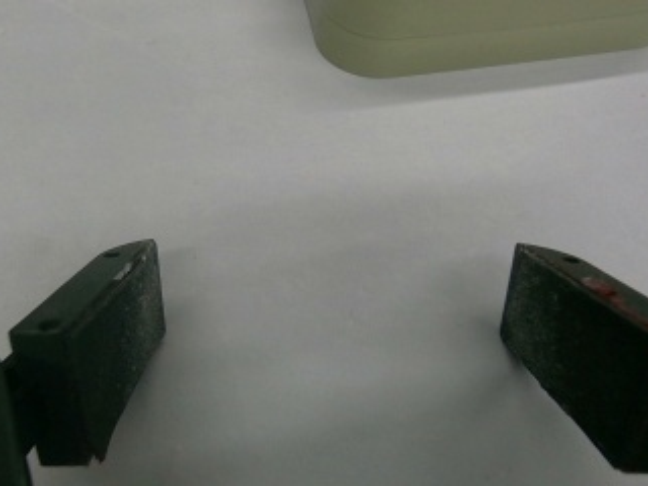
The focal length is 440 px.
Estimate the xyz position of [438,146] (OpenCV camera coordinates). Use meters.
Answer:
(0.033, -0.028, 0.131)

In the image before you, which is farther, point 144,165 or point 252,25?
point 252,25

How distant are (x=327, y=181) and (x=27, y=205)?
3.20 inches

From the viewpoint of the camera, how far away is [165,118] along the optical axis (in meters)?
0.129

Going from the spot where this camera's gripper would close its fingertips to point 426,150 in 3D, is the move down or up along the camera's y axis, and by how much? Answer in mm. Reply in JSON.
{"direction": "up", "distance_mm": 34}

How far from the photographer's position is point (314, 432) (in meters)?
0.092

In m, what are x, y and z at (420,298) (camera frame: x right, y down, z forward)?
(0.023, 0.013, 0.108)

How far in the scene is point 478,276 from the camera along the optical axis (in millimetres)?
112

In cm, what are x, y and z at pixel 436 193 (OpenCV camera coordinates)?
(3.0, -1.4, 12.3)

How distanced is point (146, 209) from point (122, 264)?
0.041 meters

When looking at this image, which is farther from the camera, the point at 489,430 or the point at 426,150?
the point at 426,150

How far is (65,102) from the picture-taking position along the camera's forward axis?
0.425 feet

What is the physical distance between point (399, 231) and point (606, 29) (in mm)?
100

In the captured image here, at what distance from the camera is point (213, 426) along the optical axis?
9.0 cm

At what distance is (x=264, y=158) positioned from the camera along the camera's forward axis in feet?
0.408

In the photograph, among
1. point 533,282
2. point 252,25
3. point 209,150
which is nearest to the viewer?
point 533,282

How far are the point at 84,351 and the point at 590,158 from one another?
138 mm

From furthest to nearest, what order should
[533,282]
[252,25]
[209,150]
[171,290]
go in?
[252,25]
[209,150]
[171,290]
[533,282]

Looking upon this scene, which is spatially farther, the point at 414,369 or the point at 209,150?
the point at 209,150

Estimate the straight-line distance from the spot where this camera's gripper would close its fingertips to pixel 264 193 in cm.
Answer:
2.7

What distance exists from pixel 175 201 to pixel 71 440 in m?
0.068

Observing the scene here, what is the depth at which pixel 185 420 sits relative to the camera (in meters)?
0.090

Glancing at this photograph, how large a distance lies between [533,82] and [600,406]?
111 mm

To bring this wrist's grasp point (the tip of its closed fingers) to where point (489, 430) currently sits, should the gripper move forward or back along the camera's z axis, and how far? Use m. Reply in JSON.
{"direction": "back", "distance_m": 0.019}

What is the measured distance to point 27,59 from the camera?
0.451 ft

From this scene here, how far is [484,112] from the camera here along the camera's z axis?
0.139 metres

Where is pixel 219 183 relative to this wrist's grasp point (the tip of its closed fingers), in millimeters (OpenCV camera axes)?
(-29, -24, 6)
